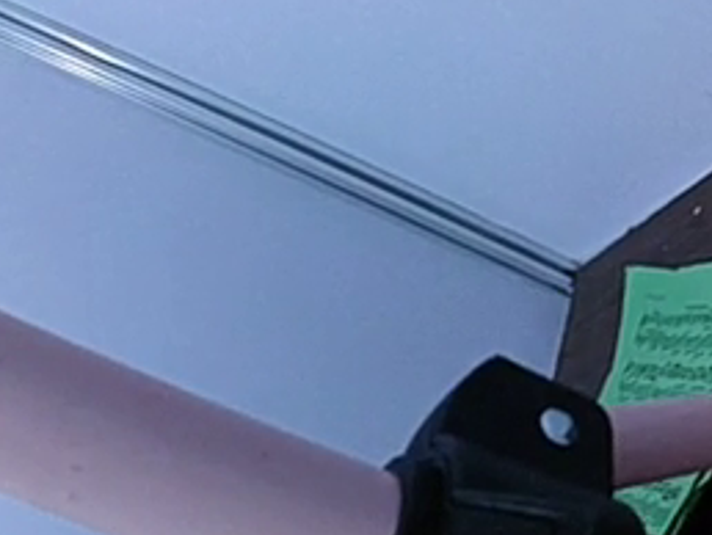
whats closer to the camera pixel (591,144) or pixel (120,67)
Answer in a sentence. Answer: That would be pixel (591,144).
How far does the camera sit from pixel (489,483)? Report lengths in millimetres. Tell me briefly. Answer: 100 millimetres from the camera.
Seen from the camera, which is farther off, pixel (586,296) or pixel (583,20)? Answer in a sentence. Answer: My answer is pixel (586,296).
